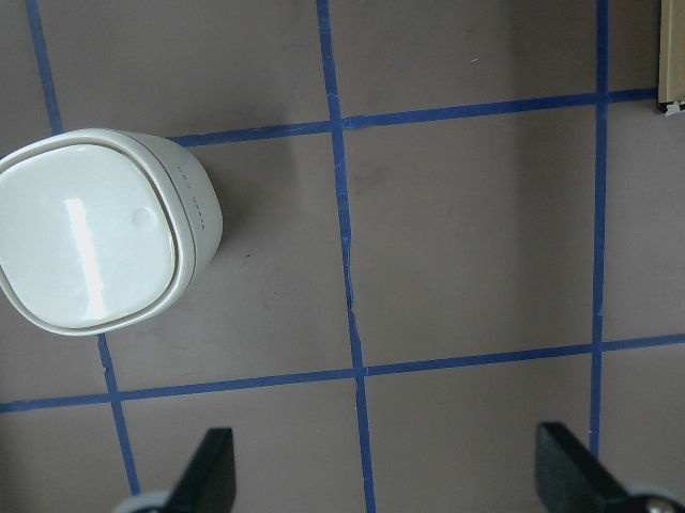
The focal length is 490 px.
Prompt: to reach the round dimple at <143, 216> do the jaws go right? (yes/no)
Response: no

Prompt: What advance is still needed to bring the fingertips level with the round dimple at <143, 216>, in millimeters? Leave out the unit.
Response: 162

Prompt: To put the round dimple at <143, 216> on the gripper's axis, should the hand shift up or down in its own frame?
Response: up

